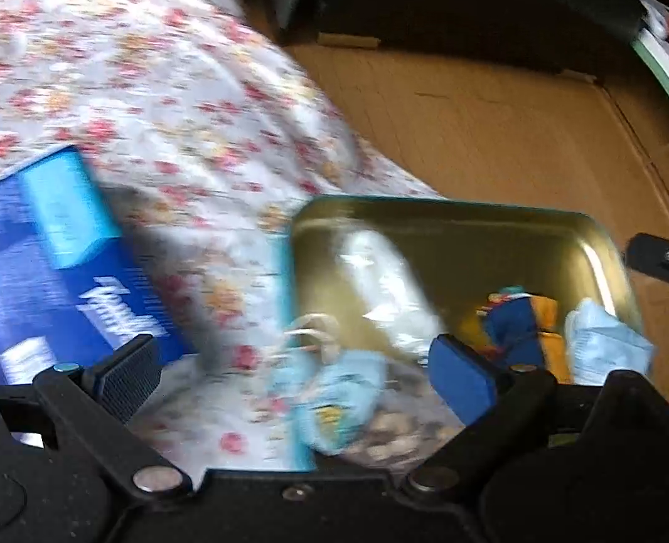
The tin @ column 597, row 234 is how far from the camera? 364 mm, roughly.
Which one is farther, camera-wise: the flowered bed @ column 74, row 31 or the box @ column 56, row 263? The flowered bed.
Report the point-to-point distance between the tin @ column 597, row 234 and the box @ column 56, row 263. Approximately 403 mm.
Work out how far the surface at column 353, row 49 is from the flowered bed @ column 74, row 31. About 771 mm, straight-line.
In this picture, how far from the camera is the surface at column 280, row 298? Maybe 286 mm.
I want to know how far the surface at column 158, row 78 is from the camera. It's about 345 mm away.
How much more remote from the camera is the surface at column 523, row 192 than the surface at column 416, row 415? Around 704 mm deeper.
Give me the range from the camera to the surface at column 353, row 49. 1003 mm.
